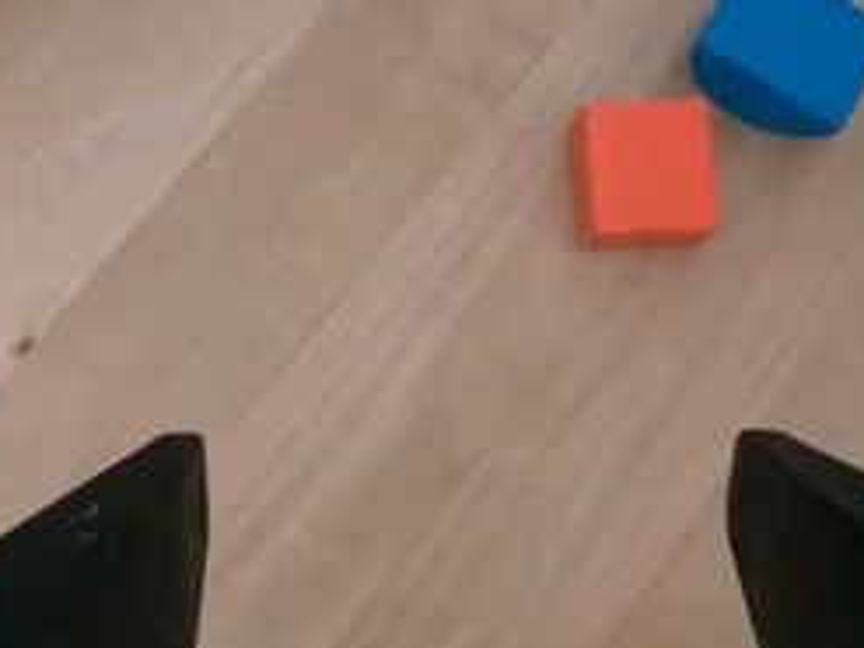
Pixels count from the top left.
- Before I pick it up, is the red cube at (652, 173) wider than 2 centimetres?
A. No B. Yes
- B.
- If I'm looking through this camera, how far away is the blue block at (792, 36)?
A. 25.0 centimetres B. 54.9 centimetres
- A.
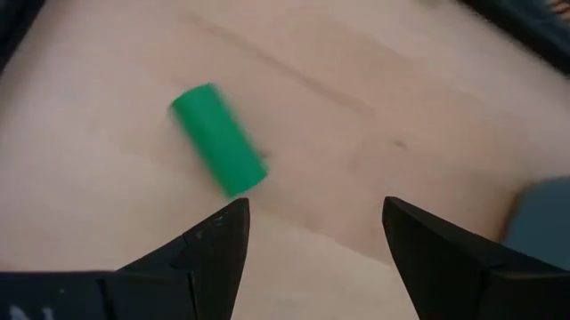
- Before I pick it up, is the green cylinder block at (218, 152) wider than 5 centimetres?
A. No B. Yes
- A.
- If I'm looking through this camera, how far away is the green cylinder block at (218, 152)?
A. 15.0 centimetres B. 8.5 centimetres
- A.
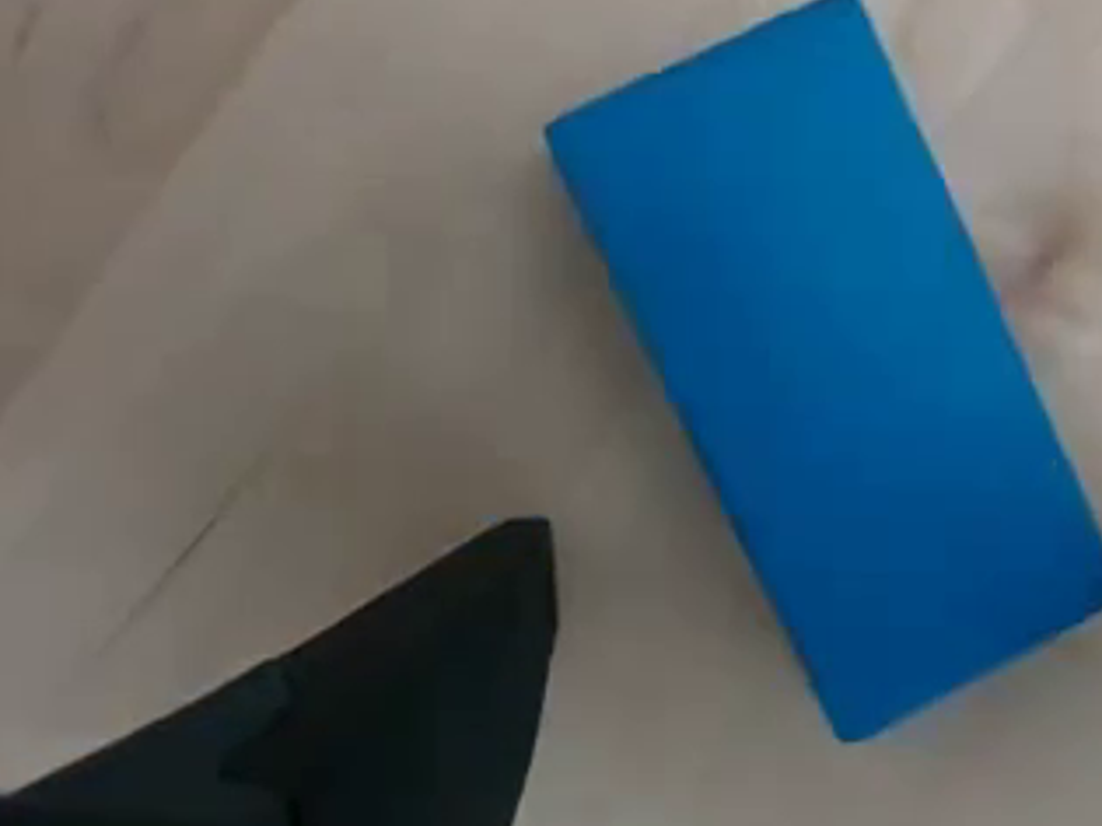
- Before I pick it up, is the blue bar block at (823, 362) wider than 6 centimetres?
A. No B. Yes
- A.
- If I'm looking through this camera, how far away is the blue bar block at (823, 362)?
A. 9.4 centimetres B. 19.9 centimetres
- A.
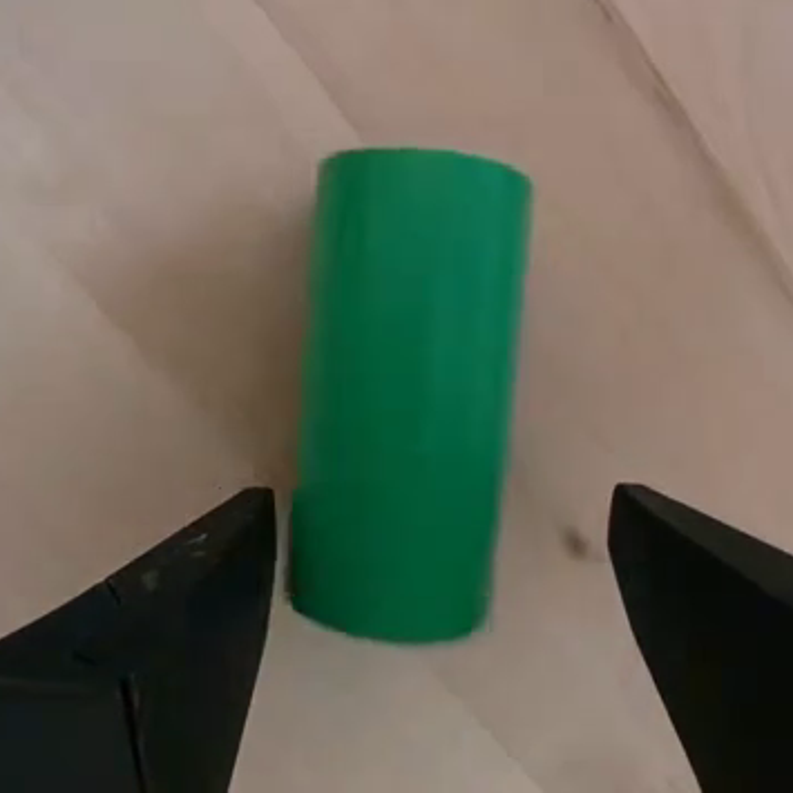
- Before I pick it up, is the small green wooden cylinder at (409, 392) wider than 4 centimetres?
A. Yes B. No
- B.
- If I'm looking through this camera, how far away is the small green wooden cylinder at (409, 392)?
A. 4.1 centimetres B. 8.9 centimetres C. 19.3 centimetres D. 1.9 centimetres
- B.
